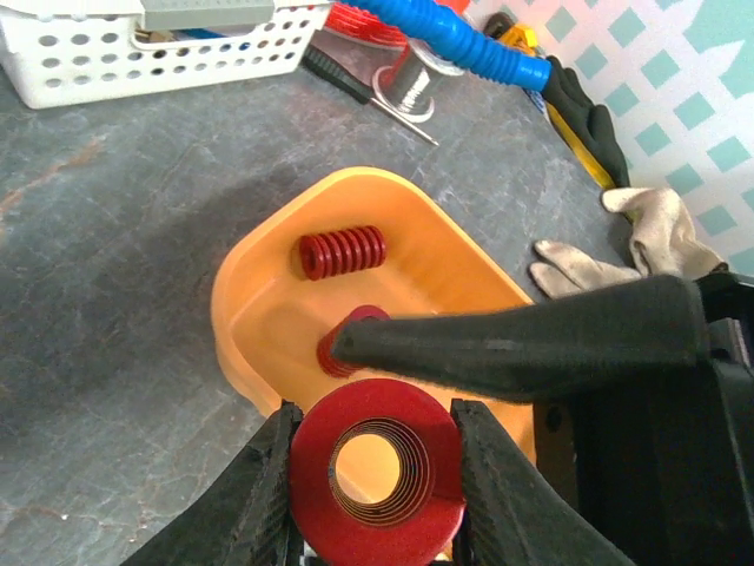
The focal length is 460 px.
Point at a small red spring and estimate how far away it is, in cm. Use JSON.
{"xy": [342, 251], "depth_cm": 29.6}
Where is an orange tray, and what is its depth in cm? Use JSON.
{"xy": [259, 295], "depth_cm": 28.5}
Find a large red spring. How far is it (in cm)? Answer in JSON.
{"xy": [430, 472], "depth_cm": 8.2}
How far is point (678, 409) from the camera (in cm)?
9.2
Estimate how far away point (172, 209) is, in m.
0.285
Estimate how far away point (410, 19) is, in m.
0.317
